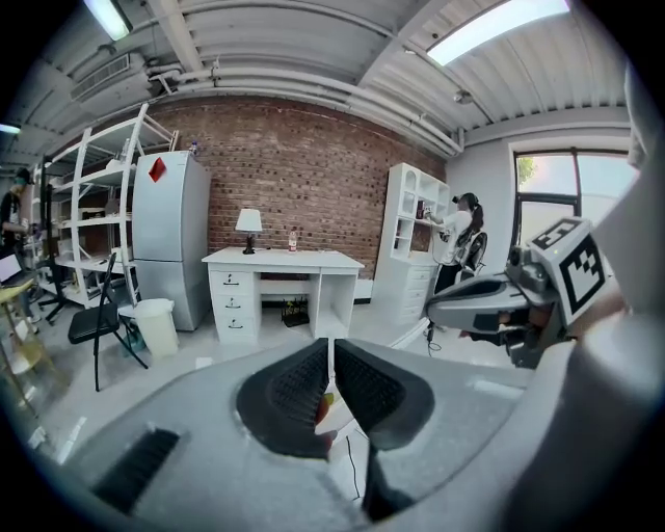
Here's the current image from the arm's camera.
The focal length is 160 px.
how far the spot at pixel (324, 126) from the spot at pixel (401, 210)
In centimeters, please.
The distance of the spot at pixel (324, 126) from the spot at pixel (401, 210) is about 137.5 cm.

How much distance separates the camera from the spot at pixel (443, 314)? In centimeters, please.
The spot at pixel (443, 314) has a depth from the camera of 13.9 cm.

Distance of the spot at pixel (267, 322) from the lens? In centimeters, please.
Seen from the camera, the spot at pixel (267, 322) lies at a depth of 151.9 cm.

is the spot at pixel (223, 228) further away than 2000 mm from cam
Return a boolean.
False

